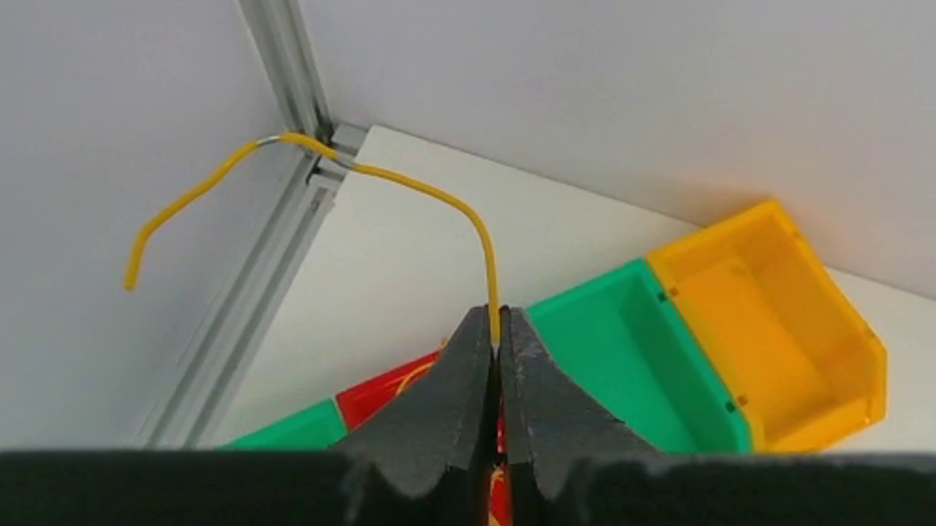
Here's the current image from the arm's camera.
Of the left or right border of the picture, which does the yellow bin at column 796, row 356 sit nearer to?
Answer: right
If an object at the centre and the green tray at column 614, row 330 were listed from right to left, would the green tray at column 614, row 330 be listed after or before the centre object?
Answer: before
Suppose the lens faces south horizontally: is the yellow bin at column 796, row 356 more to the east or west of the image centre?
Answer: west
